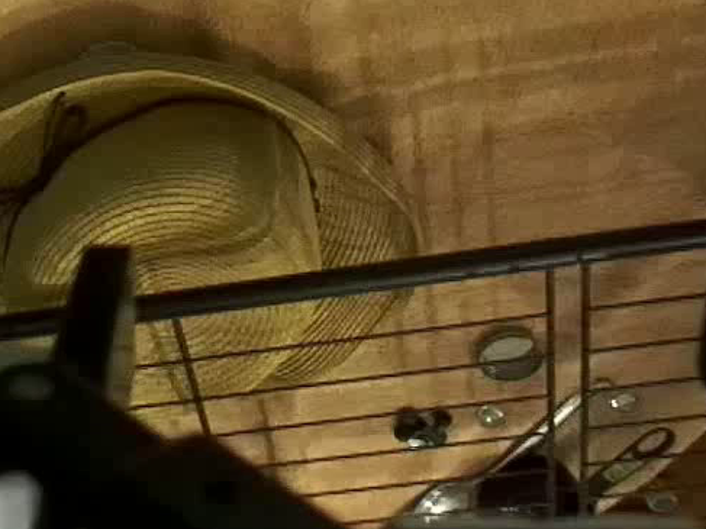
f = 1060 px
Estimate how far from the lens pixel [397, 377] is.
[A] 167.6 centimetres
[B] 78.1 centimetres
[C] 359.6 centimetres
[B]
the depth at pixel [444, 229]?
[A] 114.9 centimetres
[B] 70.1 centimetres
[B]
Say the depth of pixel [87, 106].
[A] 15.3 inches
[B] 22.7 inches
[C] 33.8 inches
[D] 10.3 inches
[B]
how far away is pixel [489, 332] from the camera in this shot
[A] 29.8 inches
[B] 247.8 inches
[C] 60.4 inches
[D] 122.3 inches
[A]
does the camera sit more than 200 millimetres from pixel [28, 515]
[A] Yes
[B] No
[B]
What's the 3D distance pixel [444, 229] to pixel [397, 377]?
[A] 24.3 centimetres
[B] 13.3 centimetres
[B]
